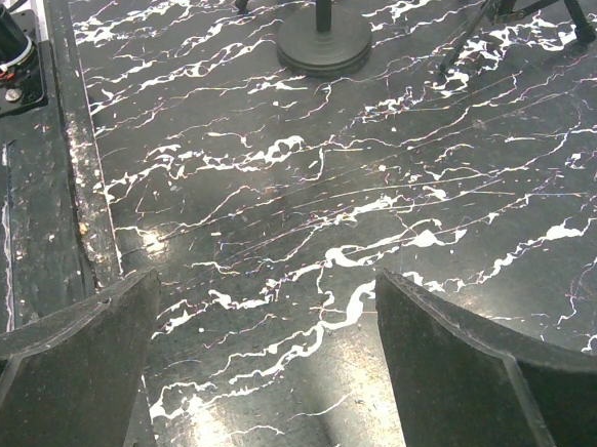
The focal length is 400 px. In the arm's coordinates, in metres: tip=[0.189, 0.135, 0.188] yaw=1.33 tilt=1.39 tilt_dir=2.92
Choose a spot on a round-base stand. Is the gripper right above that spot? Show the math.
Round-base stand: pixel (335, 52)
Going straight down, the gripper lands at: (290, 370)
Gap right in the image: about 0.059 m
Gap up in the image: about 0.327 m
Image right, in the arm's axes = (cos(yaw), sin(yaw)) = (cos(1.33), sin(1.33)) = (0.238, 0.971)
Image up, in the arm's axes = (-sin(yaw), cos(yaw)) = (-0.971, 0.238)
Move = gap right * image right + gap up * image up = 0.059 * (0.238, 0.971) + 0.327 * (-0.971, 0.238) = (-0.303, 0.135) m
New position = tip + move = (0.189, 0.135) + (-0.303, 0.135) = (-0.114, 0.270) m
Distance to move = sqrt((-0.303)^2 + 0.135^2) = 0.332 m
Lined up (within 0.02 m)? 0.332 >= 0.02, so no
